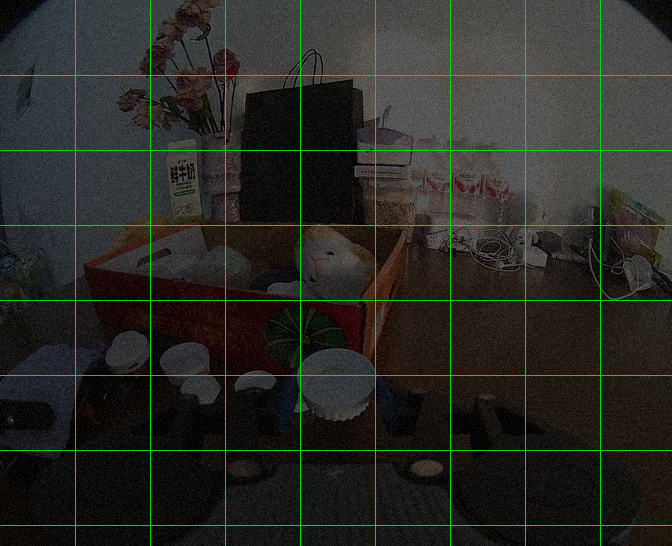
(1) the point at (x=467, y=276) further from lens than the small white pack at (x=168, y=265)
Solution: yes
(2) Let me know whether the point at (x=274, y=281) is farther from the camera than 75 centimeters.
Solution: no
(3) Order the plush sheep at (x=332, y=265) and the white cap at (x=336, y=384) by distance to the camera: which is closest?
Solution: white cap
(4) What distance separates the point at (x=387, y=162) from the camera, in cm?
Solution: 51.7
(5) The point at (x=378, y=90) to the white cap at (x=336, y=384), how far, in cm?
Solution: 66.6
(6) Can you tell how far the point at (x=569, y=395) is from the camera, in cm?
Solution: 19.4
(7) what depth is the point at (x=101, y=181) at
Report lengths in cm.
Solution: 87.1
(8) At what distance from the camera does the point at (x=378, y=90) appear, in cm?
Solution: 56.7
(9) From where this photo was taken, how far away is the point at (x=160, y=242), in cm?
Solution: 38.3
